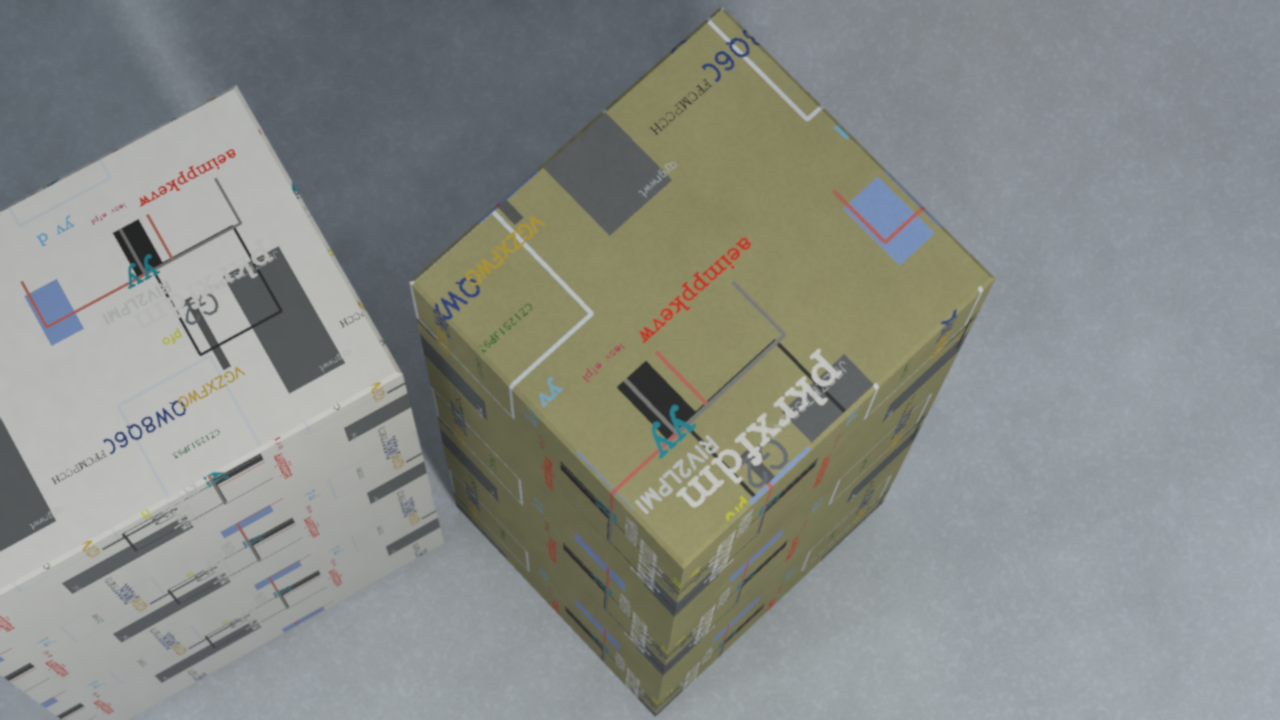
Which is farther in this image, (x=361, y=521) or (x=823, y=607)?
(x=823, y=607)

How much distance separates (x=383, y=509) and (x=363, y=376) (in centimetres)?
9.7

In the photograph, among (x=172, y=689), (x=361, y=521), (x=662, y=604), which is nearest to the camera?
(x=662, y=604)

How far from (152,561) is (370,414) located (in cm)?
5.3

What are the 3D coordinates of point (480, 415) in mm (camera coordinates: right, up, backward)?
(-30, -11, -543)

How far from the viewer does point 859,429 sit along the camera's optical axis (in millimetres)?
521

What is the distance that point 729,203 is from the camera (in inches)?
19.68

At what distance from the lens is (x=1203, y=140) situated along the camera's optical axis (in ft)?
2.33

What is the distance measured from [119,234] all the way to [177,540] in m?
0.06

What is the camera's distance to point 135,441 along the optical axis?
1.697 feet

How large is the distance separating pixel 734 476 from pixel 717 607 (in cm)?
9.7

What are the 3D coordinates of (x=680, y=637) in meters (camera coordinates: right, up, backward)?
(0.008, -0.055, -0.570)

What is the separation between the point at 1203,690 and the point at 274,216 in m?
0.27

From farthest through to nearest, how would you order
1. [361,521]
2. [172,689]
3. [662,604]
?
1. [172,689]
2. [361,521]
3. [662,604]

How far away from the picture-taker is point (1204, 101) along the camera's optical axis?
2.338 ft

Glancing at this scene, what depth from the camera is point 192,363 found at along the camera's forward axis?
521 mm

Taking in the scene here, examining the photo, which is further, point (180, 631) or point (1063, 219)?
point (1063, 219)

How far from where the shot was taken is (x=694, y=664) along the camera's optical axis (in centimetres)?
64.1

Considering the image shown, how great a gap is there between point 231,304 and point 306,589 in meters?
0.14

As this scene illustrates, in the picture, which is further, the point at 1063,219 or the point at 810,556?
the point at 1063,219

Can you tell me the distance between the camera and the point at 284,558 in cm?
60.5

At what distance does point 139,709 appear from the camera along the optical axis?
26.15 inches

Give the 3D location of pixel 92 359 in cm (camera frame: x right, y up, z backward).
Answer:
(-10.0, 0.0, -52.1)
